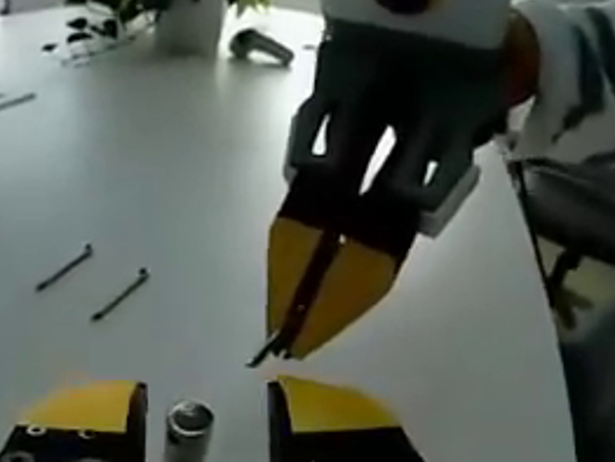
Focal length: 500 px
Prompt: The point at (409, 10) is how far from the camera?
[a] 2 cm
[b] 4 cm
[c] 8 cm
[d] 16 cm
Response: d

Prompt: Is the distance from the camera to the point at (487, 348) greater than the distance to the point at (249, 57)?
[a] Yes
[b] No
Response: b

Prompt: So which is further, the point at (418, 390) or the point at (15, 352)?
[a] the point at (15, 352)
[b] the point at (418, 390)
Response: b

Prompt: What's the depth to the point at (503, 45)?
[a] 18 cm
[b] 8 cm
[c] 4 cm
[d] 2 cm
Response: a

Prompt: What's the depth to the point at (613, 275)?
[a] 506 cm
[b] 190 cm
[c] 826 cm
[d] 310 cm
Response: b

Prompt: How distant is the point at (249, 57) from the point at (418, 390)?
[a] 81 cm
[b] 54 cm
Response: a

Prompt: Say how far the point at (503, 45) is from the point at (487, 348).
[a] 85 cm
[b] 9 cm
[c] 40 cm
[d] 18 cm
Response: d

